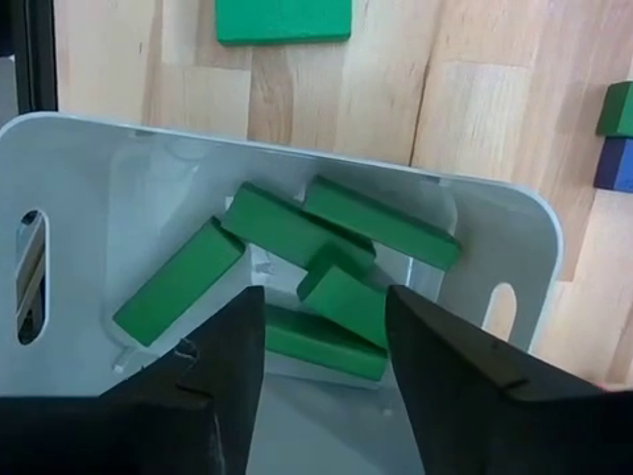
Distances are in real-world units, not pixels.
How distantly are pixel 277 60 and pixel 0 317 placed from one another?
16.0 centimetres

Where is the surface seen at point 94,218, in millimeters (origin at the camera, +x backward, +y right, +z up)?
(-205, -109, 9)

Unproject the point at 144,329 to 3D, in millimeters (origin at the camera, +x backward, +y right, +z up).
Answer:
(-217, -89, -47)

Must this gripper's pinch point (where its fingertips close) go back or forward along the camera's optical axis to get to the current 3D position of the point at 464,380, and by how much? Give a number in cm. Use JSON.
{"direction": "back", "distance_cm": 3.9}

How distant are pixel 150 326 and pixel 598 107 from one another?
245 millimetres

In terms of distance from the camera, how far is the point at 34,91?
0.673 feet

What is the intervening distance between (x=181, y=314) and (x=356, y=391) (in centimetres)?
10.2

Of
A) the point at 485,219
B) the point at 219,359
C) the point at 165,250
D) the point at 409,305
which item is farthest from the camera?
the point at 165,250

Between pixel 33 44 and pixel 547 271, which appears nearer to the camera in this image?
pixel 547 271

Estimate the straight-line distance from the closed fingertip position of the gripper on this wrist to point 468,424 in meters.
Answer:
0.046

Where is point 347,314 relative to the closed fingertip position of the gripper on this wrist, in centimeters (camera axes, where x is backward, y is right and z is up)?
(-9.3, 0.9, -1.8)

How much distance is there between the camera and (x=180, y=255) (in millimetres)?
210

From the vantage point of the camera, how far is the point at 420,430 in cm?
8.9

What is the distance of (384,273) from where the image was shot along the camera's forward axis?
0.226 meters

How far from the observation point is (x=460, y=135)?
0.698 ft

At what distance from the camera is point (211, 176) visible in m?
0.213

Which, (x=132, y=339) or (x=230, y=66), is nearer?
(x=230, y=66)

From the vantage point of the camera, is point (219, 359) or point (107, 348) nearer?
point (219, 359)

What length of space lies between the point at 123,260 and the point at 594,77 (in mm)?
249

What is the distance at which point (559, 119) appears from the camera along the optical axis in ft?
0.692

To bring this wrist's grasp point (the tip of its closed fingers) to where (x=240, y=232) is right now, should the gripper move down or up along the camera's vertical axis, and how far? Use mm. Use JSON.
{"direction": "up", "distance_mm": 20}

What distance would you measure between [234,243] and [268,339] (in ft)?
0.166

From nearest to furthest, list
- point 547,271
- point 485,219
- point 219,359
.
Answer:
point 219,359 < point 547,271 < point 485,219

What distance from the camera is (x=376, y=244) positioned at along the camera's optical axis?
22.2 cm

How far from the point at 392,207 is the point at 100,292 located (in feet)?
0.516

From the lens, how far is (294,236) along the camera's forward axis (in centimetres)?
20.8

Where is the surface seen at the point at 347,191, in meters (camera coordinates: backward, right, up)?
(-0.203, 0.014, 0.021)
